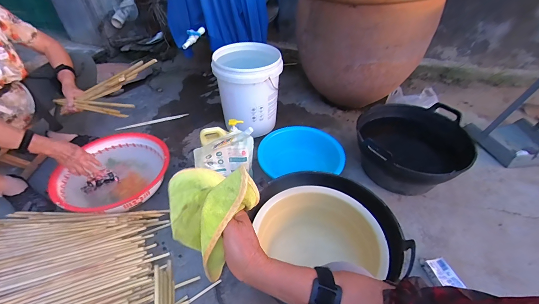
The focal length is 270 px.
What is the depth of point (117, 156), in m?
0.955
